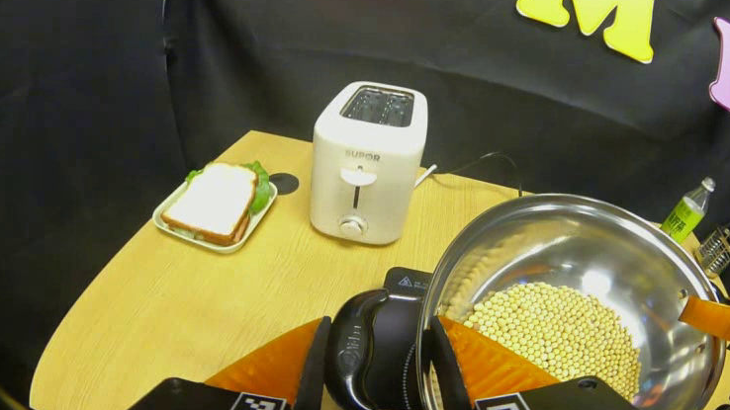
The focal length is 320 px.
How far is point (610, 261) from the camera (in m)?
0.214
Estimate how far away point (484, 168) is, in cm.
62.9
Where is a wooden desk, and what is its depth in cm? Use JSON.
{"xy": [184, 311], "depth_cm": 22.9}
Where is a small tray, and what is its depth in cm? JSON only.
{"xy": [229, 249], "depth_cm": 29.5}
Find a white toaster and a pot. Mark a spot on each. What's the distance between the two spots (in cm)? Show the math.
White toaster: at (366, 164), depth ≈ 30.0 cm
Pot: at (575, 301), depth ≈ 21.0 cm
Gap in the image plane ≈ 21.5 cm
Depth gap = 30.0 − 21.0 = 9.0 cm
Total distance = √(gap in the image plane² + depth gap²) = √(21.5² + 9.0²) = 23.3 cm
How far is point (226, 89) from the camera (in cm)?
55.8
